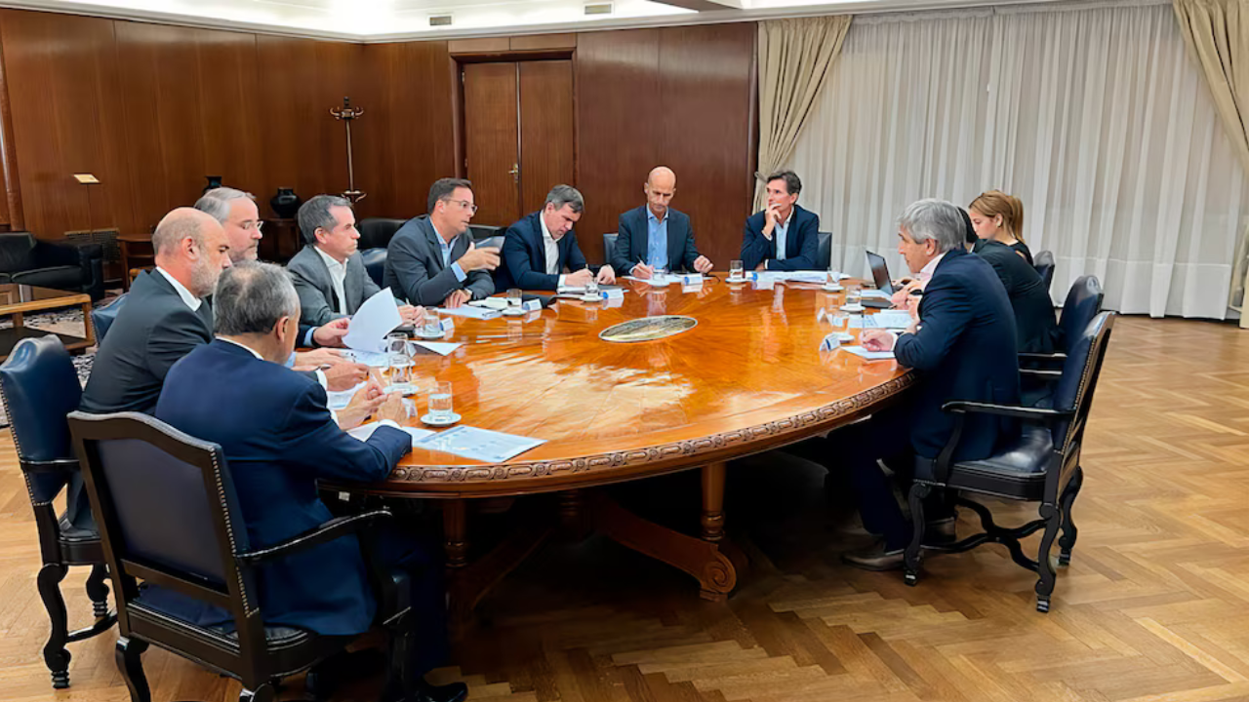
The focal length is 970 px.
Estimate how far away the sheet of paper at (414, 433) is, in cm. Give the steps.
Edges: (352, 428), (432, 436)
True size ≈ 21.7 cm
Apparent size = sqrt((432 - 352)^2 + (436 - 428)^2) = 80 px
Distance from the camera = focal length * true size / apparent size = 970 * 21.7 / 80 = 263.1 cm
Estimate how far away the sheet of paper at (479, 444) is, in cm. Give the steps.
Edges: (414, 445), (544, 440)
True size ≈ 34.2 cm
Apparent size = sqrt((544 - 414)^2 + (445 - 440)^2) = 130 px
Distance from the camera = focal length * true size / apparent size = 970 * 34.2 / 130 = 255.2 cm
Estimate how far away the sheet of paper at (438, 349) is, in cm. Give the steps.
Edges: (410, 341), (461, 344)
True size ≈ 19.8 cm
Apparent size = sqrt((461 - 410)^2 + (344 - 341)^2) = 51 px
Distance from the camera = focal length * true size / apparent size = 970 * 19.8 / 51 = 376.6 cm
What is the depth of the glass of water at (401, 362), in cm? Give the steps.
Edges: (400, 335), (404, 395)
True size ≈ 19.4 cm
Apparent size = sqrt((404 - 400)^2 + (395 - 335)^2) = 60 px
Distance from the camera = focal length * true size / apparent size = 970 * 19.4 / 60 = 313.6 cm
